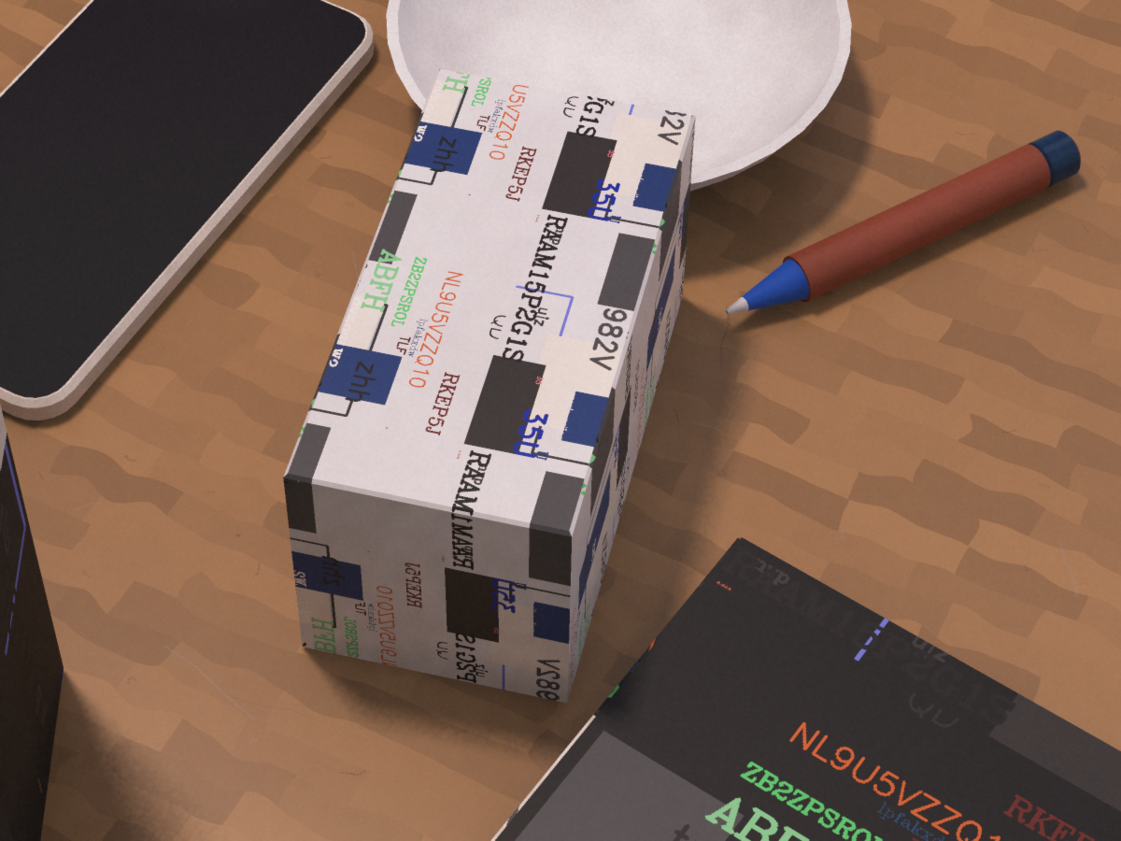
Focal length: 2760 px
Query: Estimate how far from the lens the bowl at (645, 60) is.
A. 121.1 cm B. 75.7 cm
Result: B
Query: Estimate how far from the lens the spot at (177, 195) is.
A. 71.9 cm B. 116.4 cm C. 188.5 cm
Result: A
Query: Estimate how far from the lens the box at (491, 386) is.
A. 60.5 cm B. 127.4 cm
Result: A
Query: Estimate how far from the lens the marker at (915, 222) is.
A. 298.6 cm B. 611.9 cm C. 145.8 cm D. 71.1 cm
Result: D
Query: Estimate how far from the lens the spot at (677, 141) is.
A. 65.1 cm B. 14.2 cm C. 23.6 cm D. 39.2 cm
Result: A
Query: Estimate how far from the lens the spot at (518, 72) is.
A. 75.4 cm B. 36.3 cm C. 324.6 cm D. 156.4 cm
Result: A
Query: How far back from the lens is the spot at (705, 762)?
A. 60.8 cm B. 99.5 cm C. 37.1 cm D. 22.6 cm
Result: A
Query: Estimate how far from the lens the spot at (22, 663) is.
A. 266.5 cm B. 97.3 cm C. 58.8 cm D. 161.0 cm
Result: C
